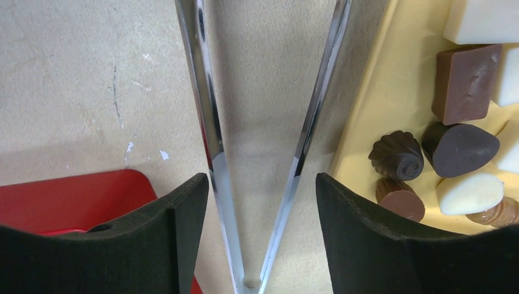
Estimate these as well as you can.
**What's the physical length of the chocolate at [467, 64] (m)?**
0.036 m

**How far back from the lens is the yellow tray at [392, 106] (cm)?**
14.6 cm

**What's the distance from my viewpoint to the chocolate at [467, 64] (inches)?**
4.7 in

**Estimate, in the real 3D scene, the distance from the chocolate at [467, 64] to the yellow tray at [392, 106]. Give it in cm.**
3.8 cm

